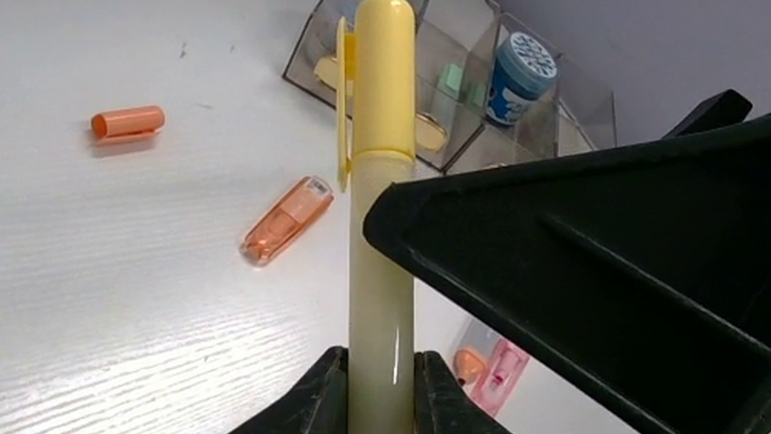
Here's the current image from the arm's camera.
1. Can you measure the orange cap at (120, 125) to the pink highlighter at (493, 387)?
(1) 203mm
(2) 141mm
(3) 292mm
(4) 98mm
(3)
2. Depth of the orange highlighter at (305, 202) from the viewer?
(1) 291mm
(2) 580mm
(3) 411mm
(3)
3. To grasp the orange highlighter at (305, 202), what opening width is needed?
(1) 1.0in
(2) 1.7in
(1)
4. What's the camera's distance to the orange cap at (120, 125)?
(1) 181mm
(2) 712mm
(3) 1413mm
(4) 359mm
(4)
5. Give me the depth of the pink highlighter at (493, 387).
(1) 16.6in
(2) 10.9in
(1)
